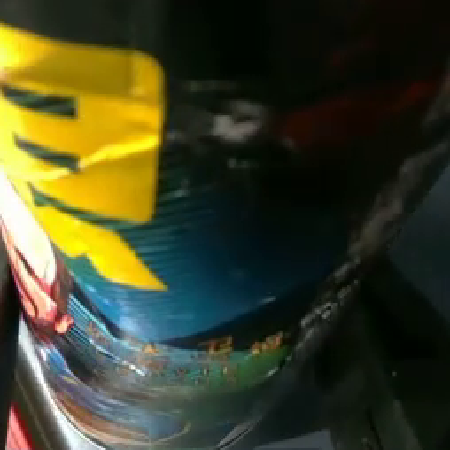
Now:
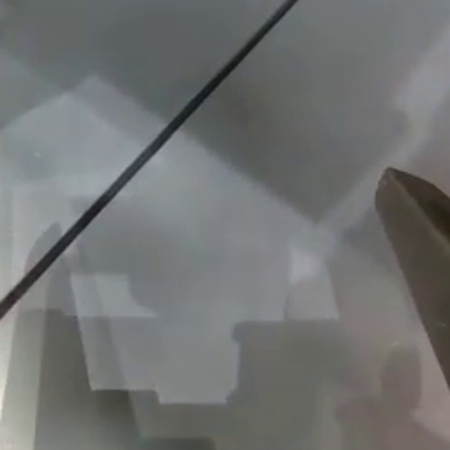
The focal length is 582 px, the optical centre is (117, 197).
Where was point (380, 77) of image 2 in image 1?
out of view
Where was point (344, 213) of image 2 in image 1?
out of view
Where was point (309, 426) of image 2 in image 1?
out of view
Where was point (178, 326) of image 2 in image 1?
out of view
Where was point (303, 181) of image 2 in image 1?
out of view
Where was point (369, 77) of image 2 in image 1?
out of view
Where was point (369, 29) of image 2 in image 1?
out of view
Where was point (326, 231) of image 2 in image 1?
out of view
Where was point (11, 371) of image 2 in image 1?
out of view
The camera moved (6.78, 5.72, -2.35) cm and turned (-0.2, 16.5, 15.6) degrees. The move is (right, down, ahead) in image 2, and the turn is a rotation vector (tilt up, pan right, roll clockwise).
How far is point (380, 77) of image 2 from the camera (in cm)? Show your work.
In image 1: out of view, so can't triangulate
Depth ≈ 22.5 cm
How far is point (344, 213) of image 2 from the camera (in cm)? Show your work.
In image 1: out of view, so can't triangulate
Depth ≈ 20.0 cm
